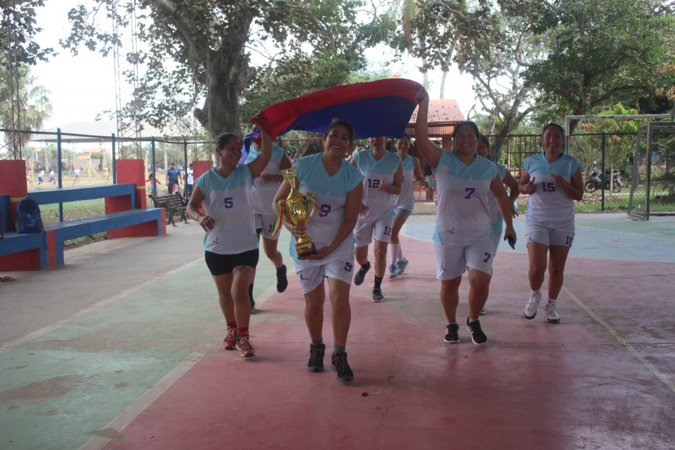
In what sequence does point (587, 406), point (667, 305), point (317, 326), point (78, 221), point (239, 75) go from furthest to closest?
point (239, 75)
point (78, 221)
point (667, 305)
point (317, 326)
point (587, 406)

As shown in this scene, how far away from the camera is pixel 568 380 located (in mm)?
4141

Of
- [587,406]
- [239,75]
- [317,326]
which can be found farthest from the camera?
[239,75]

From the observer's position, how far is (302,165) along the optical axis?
431 cm

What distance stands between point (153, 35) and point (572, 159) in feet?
55.2

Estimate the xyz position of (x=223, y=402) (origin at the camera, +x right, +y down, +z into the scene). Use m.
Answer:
(-0.74, 1.15, 3.84)

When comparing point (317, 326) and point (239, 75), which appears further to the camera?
point (239, 75)

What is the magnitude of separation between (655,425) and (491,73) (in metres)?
24.4

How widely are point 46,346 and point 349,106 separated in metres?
3.37

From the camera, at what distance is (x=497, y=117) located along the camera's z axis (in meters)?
30.8

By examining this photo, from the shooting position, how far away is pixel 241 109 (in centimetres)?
2369

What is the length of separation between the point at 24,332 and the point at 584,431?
4.94 m

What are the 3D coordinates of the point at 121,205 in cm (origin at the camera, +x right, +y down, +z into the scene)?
(-503, -46, 1373)

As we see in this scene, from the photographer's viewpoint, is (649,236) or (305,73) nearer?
(649,236)

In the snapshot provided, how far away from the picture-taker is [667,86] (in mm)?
20719

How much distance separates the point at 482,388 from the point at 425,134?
194 cm

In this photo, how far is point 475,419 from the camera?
3.50m

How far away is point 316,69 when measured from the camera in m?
22.5

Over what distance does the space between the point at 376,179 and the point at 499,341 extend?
7.99 ft

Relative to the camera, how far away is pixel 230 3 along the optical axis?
16.3m

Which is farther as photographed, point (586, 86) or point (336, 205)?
point (586, 86)

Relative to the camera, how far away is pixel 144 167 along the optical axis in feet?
46.0

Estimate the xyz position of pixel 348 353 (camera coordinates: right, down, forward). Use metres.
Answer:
(0.09, 1.06, 4.85)
